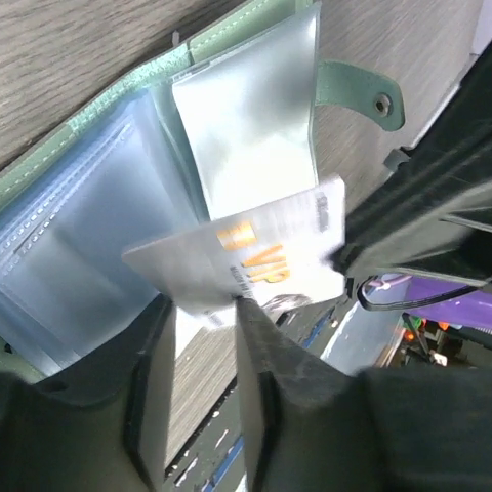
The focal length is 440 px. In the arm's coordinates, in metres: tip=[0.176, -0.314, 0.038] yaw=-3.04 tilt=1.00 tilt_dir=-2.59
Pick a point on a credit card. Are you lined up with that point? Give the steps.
Credit card: at (252, 255)
Spot straight below the gripper: (202, 301)
Error right in the picture ≈ -0.005 m, ignoring height (the point only appears right of the landing spot because of the viewpoint)
Error up in the picture ≈ 0.028 m
Picture right, in the arm's axes = (cos(yaw), sin(yaw)) = (cos(-3.04), sin(-3.04)) = (-0.995, -0.101)
Picture up, in the arm's axes = (-sin(yaw), cos(yaw)) = (0.101, -0.995)
Move = error right × picture right + error up × picture up = -0.005 × (-0.995, -0.101) + 0.028 × (0.101, -0.995) = (0.008, -0.027) m
Target = tip + move = (0.176, -0.314) + (0.008, -0.027) = (0.184, -0.341) m
Length of the move = √(0.008² + (-0.027)²) = 0.028 m
Lined up (within 0.02 m)? 0.028 ≥ 0.02, so no
